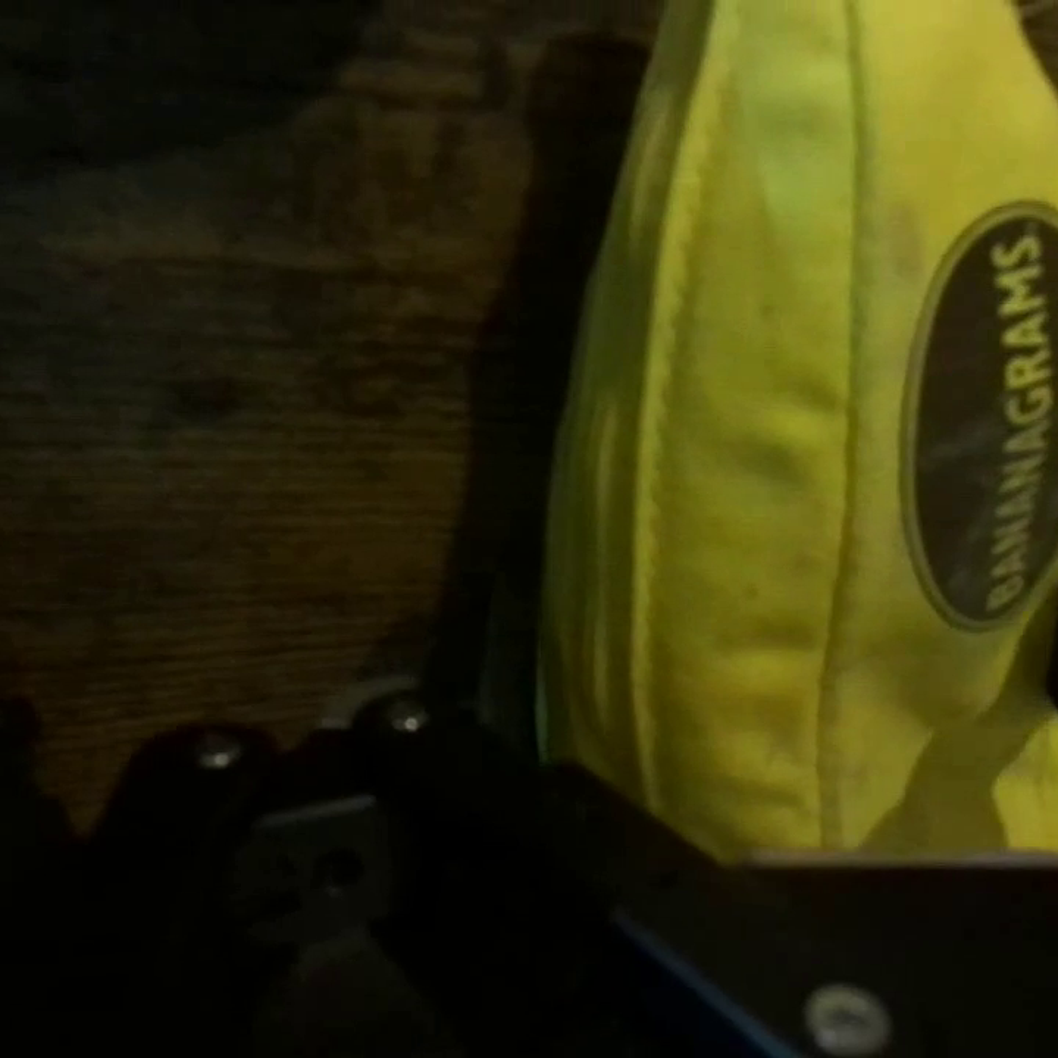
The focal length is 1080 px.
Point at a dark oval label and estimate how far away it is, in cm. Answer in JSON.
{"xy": [1010, 409], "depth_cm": 12.5}
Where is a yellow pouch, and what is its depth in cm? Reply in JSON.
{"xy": [853, 445], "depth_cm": 12.3}
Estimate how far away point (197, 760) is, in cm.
10.5
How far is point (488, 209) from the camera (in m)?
0.15
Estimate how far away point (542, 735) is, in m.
0.16
